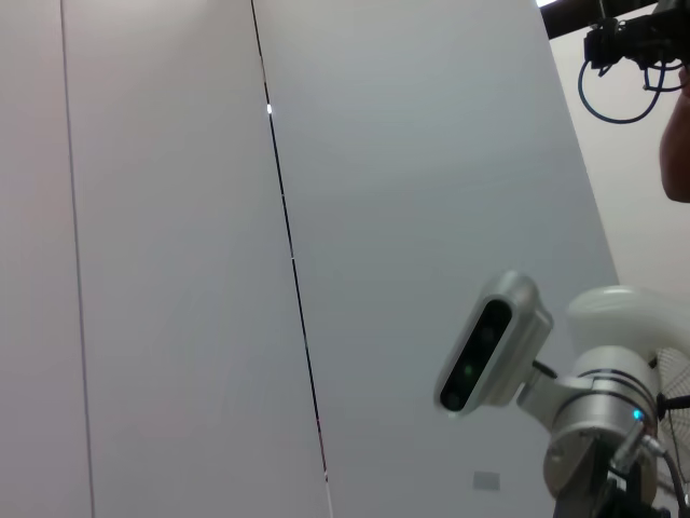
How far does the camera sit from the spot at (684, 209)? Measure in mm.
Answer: 2435
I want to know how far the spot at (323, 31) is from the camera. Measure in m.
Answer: 1.011
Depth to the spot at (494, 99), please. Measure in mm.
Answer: 885
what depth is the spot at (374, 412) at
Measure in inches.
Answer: 33.8
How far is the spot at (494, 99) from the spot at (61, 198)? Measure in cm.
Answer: 57.6
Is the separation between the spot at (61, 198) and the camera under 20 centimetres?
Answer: No.
